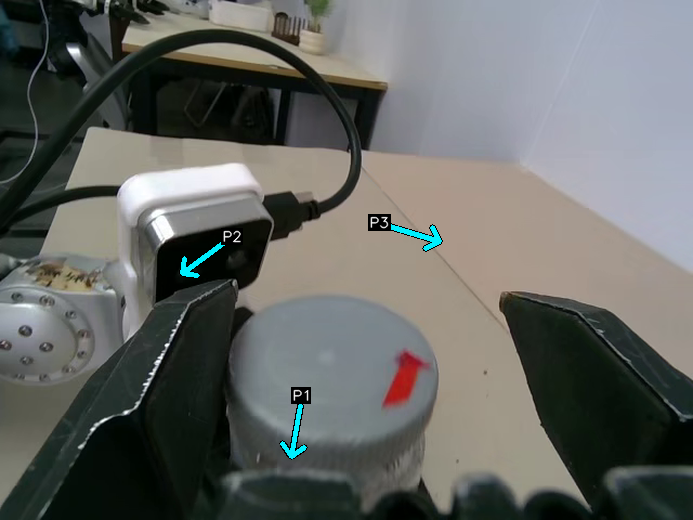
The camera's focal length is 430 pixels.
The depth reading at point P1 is 3.1 inches.
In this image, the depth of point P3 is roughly 21.3 inches.
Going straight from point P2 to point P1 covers 3.2 inches.
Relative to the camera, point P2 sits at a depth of 5.5 inches.
